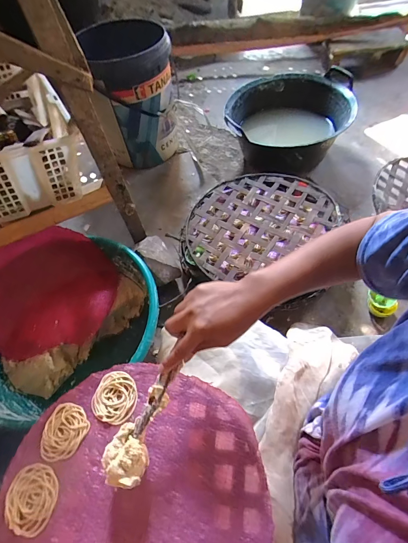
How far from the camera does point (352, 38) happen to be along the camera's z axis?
1.240 metres

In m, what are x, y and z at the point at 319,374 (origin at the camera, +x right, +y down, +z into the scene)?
(0.205, 0.183, 0.549)

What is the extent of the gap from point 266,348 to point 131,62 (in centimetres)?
87.1

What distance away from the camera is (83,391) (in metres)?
0.490

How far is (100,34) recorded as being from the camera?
1.020m

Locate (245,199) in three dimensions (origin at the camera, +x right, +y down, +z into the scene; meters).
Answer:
(0.122, -0.212, 0.904)

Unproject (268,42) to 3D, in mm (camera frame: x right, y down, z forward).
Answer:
(300, -1066, 1438)

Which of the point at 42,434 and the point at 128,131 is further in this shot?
the point at 128,131

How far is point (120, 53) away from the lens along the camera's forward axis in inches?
42.57

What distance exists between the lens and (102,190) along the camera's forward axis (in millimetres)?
751

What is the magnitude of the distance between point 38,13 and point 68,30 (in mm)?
56

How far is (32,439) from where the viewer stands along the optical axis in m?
0.459

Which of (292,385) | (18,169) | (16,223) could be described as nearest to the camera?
(292,385)

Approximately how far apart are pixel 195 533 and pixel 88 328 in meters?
0.474

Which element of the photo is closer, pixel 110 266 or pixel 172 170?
pixel 110 266

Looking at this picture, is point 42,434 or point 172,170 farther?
point 172,170

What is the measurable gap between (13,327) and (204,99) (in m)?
1.299

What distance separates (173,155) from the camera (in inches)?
48.10

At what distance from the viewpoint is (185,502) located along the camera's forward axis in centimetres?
40.4

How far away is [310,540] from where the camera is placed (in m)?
0.413

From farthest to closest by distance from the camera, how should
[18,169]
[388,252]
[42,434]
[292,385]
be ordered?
[18,169], [292,385], [42,434], [388,252]

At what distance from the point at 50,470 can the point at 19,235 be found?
0.526 meters

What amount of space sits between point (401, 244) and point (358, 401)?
17.3 centimetres
